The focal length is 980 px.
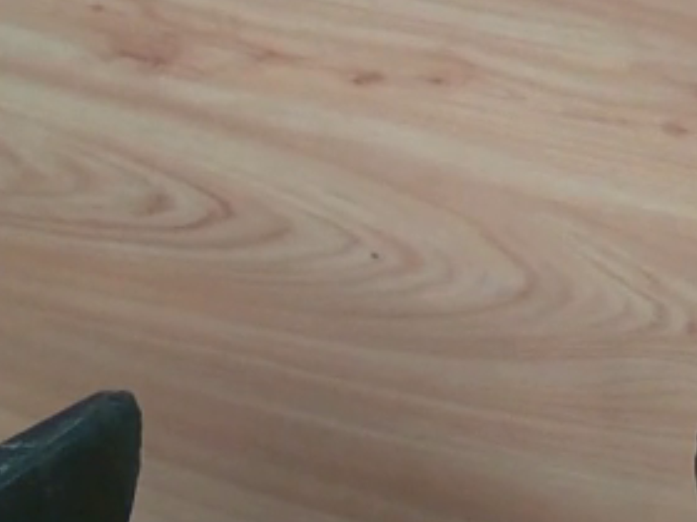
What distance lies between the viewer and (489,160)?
28.6 cm

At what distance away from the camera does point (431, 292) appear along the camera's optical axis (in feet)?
0.843

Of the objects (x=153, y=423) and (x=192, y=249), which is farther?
(x=192, y=249)

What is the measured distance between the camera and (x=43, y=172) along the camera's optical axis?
28.1cm

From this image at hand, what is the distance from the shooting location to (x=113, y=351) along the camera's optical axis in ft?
0.804

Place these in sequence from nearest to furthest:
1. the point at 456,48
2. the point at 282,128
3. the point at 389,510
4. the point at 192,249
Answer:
the point at 389,510, the point at 192,249, the point at 282,128, the point at 456,48

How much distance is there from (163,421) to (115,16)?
150 mm

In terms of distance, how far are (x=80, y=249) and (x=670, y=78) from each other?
0.620 ft

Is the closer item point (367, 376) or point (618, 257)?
point (367, 376)

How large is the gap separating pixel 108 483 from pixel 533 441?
12.1cm

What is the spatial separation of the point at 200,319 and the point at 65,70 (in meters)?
0.104

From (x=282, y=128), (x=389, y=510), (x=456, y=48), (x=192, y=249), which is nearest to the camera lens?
(x=389, y=510)

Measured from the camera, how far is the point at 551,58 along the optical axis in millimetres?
314

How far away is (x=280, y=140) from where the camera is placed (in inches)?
11.41

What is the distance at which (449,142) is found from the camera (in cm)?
29.0

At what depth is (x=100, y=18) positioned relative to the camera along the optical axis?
0.321 metres

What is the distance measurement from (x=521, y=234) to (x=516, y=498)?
0.079m

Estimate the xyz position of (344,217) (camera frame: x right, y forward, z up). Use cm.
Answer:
(-0.1, 27.2, 1.2)

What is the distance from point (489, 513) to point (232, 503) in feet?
0.192

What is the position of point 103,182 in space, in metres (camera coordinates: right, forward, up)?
(-0.068, 0.278, 0.022)

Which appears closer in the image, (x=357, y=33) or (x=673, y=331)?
(x=673, y=331)

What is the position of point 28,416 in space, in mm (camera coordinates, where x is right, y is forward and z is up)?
(-75, 234, -37)

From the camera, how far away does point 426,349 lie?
0.806ft
